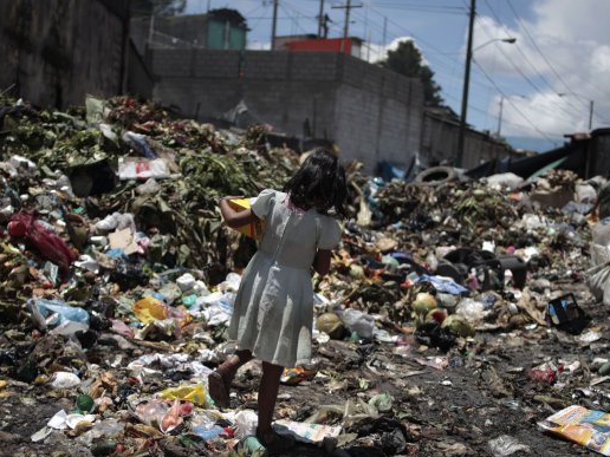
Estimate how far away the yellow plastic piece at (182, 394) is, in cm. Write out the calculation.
Endpoints: (156, 393), (207, 403)
Physical size: about 28.2 cm
Size in the image = sqrt((207 - 156)^2 + (403 - 393)^2) = 52 px
Focal length: about 750 px
Depth = focal length * physical size / size in the image = 750 * 28.2 / 52 = 406.7 cm
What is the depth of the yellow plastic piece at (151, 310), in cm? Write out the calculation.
Endpoints: (133, 309), (169, 310)
Physical size: about 27.0 cm
Size in the image = sqrt((169 - 133)^2 + (310 - 309)^2) = 36 px
Depth = focal length * physical size / size in the image = 750 * 27.0 / 36 = 562.5 cm
